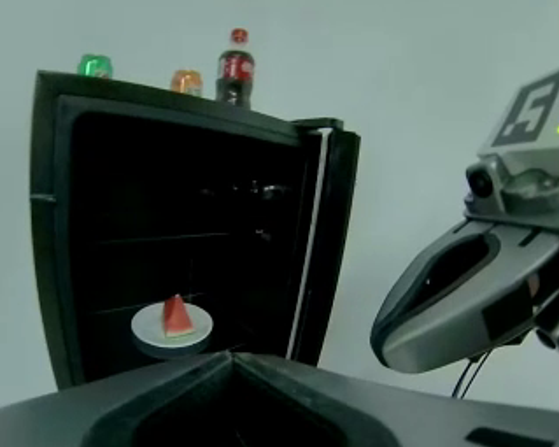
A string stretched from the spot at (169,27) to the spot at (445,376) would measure one thousand two hundred twenty-one millimetres.
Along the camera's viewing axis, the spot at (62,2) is three hundred thirty-four millimetres out.
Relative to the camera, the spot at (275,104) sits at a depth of eight hundred fourteen millimetres.
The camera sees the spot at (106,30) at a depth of four hundred thirty-seven millimetres.
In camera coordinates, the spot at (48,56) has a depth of three hundred fifty millimetres.
